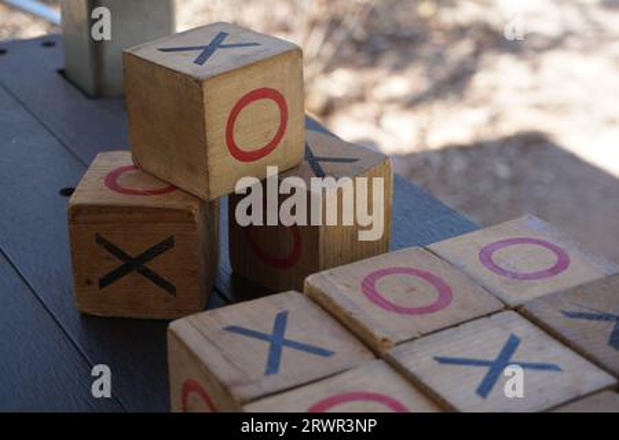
distance from camera to the wooden block near (487,363) in cm? Leave out the unit.
84.0
